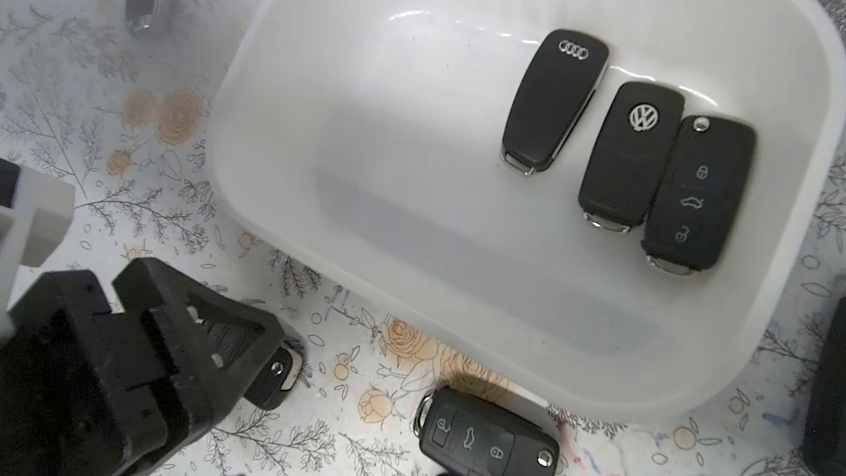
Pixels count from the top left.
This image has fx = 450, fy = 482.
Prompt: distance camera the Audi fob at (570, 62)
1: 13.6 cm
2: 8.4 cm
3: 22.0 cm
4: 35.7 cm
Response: 3

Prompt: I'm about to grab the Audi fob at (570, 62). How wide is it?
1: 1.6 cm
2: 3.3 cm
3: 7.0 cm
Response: 2

